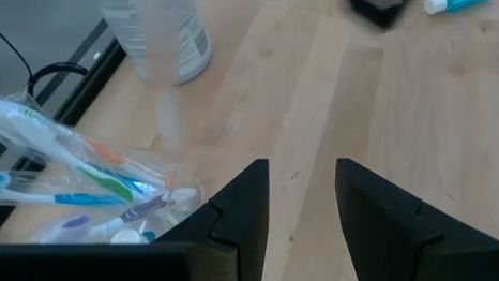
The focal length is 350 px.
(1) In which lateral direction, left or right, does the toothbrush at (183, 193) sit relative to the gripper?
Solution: left
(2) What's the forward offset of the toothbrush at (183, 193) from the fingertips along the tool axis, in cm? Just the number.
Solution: 19.8
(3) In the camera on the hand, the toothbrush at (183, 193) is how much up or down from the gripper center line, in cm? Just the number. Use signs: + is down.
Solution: +14.0
